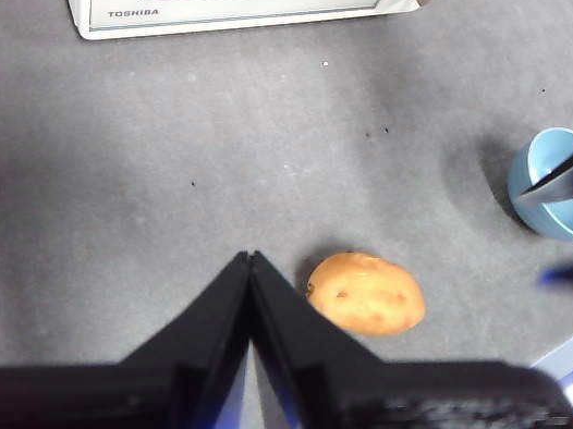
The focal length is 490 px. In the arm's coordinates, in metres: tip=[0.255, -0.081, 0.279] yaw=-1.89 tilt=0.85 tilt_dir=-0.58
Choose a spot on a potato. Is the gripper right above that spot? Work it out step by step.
Potato: pixel (363, 292)
Where the gripper would land: (146, 370)
Error right in the image: about 0.155 m
Error up in the image: about 0.056 m
Image right, in the arm's axes = (cos(yaw), sin(yaw)) = (cos(-1.89), sin(-1.89)) = (-0.314, -0.949)
Image up, in the arm's axes = (-sin(yaw), cos(yaw)) = (0.949, -0.314)
Move = error right * image right + error up * image up = 0.155 * (-0.314, -0.949) + 0.056 * (0.949, -0.314) = (0.004, -0.165) m
New position = tip + move = (0.255, -0.081) + (0.004, -0.165) = (0.259, -0.246) m
Distance to move = sqrt(0.004^2 + (-0.165)^2) = 0.165 m
Lined up (within 0.02 m)? 0.165 >= 0.02, so no
